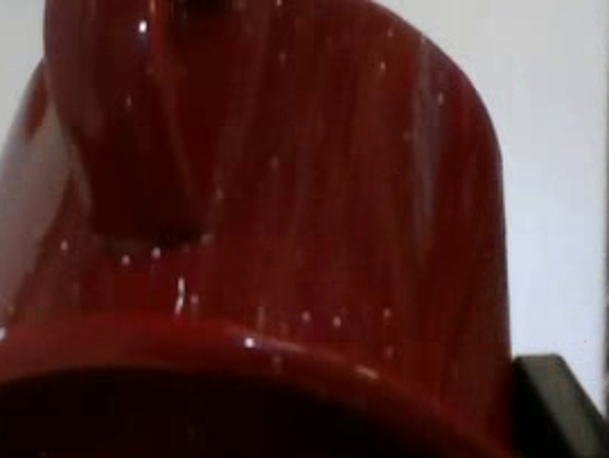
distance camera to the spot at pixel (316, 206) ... 15 cm
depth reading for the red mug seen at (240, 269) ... 14 cm
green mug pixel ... Green mug not visible
